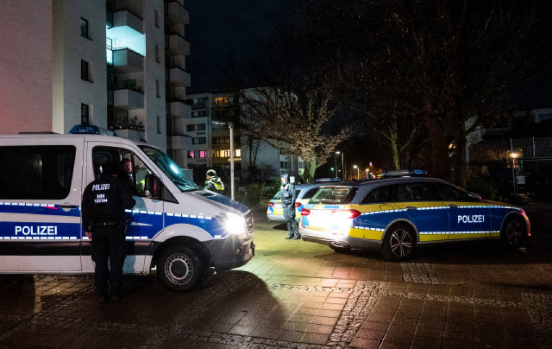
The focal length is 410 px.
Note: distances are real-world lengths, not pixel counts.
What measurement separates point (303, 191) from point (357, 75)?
20.4 feet

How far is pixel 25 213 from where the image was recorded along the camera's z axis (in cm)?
595

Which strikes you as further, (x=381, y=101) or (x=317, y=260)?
(x=381, y=101)

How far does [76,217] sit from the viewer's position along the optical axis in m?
5.95

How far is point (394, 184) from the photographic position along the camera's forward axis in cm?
847

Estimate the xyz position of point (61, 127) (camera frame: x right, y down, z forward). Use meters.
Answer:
(-10.89, -2.38, 20.92)

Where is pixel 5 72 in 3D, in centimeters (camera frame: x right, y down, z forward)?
(-830, -312, 1268)

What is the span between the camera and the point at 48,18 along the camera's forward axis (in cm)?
1439

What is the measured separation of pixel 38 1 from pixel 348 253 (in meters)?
13.2

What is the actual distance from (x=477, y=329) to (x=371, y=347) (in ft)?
4.31

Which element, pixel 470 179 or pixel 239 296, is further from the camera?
pixel 470 179

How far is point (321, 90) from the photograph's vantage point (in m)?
29.9

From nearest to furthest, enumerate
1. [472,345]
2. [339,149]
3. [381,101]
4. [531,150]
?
[472,345], [381,101], [531,150], [339,149]

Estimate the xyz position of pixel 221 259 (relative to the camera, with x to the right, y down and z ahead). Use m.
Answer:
(-0.80, 1.24, 6.07)

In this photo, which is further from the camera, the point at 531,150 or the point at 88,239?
the point at 531,150

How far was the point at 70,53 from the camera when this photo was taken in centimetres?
2147

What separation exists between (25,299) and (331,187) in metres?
5.89

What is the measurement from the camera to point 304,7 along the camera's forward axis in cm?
1473

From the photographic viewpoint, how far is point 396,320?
15.8 feet

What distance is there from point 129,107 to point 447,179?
22.0 meters

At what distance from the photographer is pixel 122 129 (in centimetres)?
2683

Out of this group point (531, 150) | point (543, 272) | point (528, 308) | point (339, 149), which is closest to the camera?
point (528, 308)

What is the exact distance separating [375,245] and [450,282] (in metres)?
1.78
